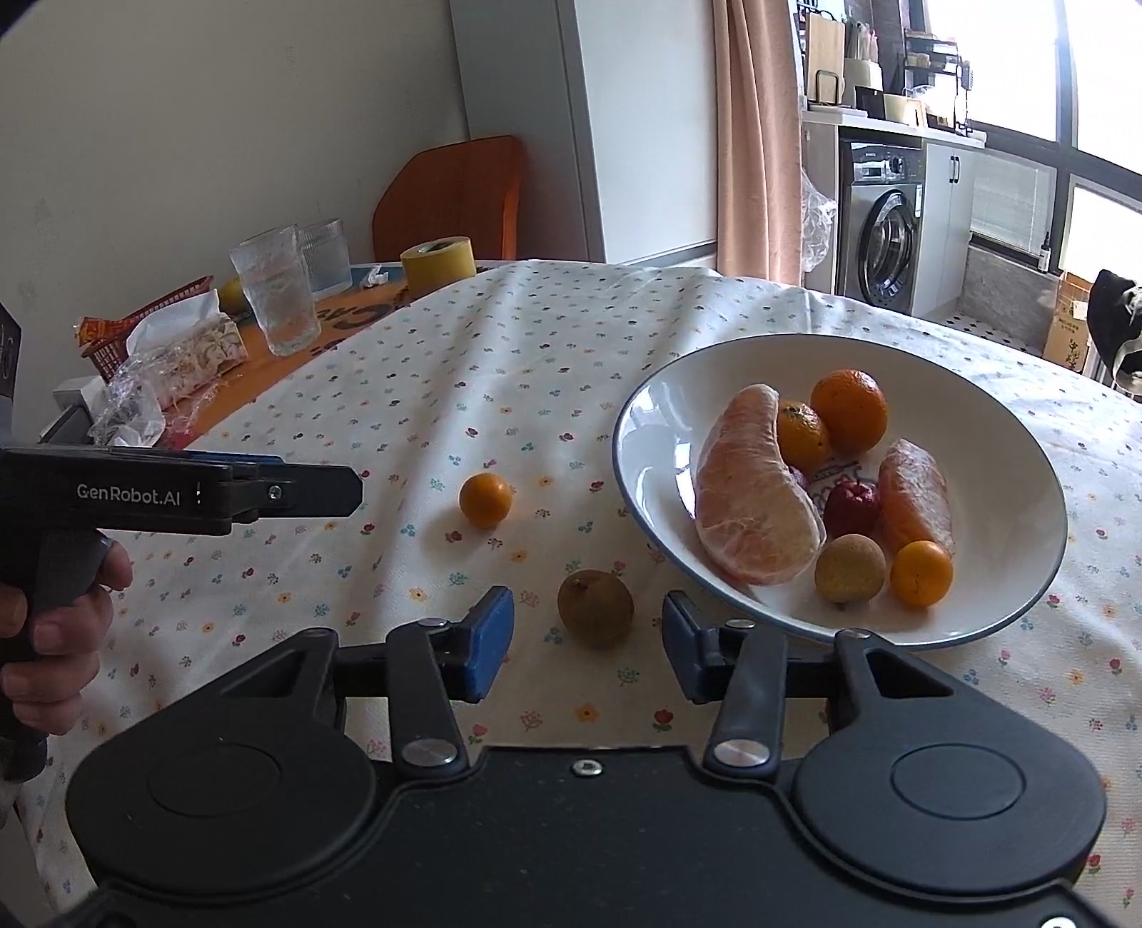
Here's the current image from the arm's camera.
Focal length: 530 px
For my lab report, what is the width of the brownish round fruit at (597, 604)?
I'd put it at 2.7 centimetres.
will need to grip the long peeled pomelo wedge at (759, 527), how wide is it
3.9 centimetres wide.
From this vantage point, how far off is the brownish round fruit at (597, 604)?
Around 17.9 centimetres.
